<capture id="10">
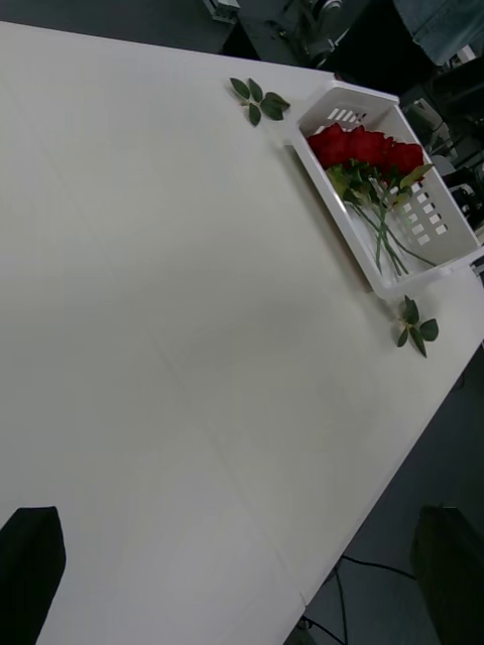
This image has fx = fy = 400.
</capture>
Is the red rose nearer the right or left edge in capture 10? right
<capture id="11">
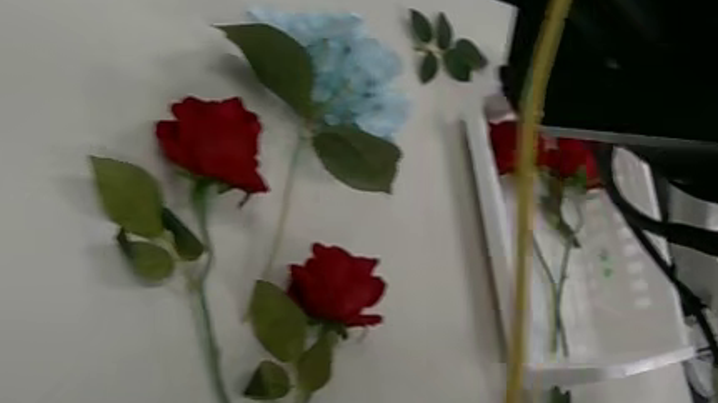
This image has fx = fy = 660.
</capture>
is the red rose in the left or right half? left
